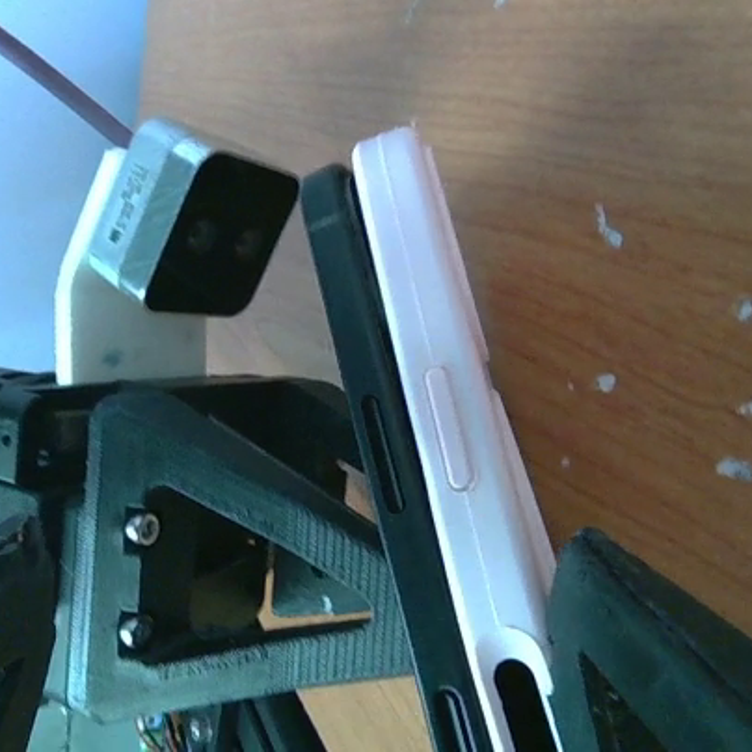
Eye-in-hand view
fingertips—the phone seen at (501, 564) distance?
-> 1.0 inches
